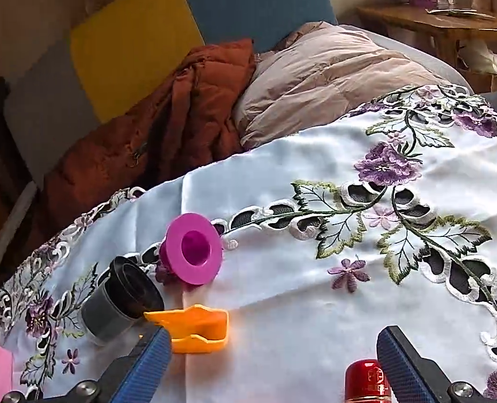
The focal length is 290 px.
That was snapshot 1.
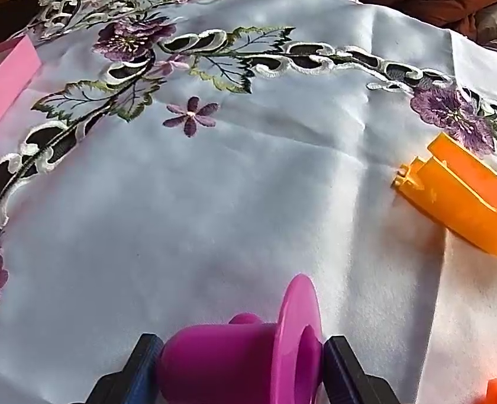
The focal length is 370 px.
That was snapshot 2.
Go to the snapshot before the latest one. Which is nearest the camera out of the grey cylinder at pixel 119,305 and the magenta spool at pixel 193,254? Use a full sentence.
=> In the comparison between the grey cylinder at pixel 119,305 and the magenta spool at pixel 193,254, the closer to the camera is the grey cylinder.
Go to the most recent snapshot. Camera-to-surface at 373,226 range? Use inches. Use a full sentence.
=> The depth at the surface at 373,226 is 5.8 inches.
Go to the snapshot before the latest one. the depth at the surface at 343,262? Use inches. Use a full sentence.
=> Measured from the camera, the surface at 343,262 is 8.0 inches away.
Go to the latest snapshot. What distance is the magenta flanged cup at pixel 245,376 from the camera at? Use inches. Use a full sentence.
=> The magenta flanged cup at pixel 245,376 sits 3.4 inches from the camera.
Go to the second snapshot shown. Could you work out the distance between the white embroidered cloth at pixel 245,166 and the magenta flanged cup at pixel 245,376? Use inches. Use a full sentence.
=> A straight line from the white embroidered cloth at pixel 245,166 to the magenta flanged cup at pixel 245,376 would be 3.9 inches long.
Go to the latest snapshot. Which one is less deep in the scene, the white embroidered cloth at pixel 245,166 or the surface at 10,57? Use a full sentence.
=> Between the white embroidered cloth at pixel 245,166 and the surface at 10,57, the lens is nearest to the white embroidered cloth at pixel 245,166.
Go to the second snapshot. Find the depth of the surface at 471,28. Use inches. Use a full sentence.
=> Along the camera's viewing axis, the surface at 471,28 is 15.5 inches out.
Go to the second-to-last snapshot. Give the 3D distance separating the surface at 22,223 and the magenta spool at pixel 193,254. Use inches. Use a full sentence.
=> The segment joining the surface at 22,223 and the magenta spool at pixel 193,254 has a length of 35.9 inches.
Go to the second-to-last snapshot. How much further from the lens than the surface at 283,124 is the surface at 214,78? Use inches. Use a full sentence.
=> The difference in camera distance, the surface at 214,78 minus the surface at 283,124, is 3.9 inches.
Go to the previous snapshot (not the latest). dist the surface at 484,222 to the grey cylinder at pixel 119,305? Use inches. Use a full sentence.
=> The straight-line distance between the surface at 484,222 and the grey cylinder at pixel 119,305 is 11.6 inches.
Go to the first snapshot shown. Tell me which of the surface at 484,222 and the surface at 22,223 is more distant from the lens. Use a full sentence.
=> Of the surface at 484,222 and the surface at 22,223, the more distant from the viewpoint is the surface at 22,223.
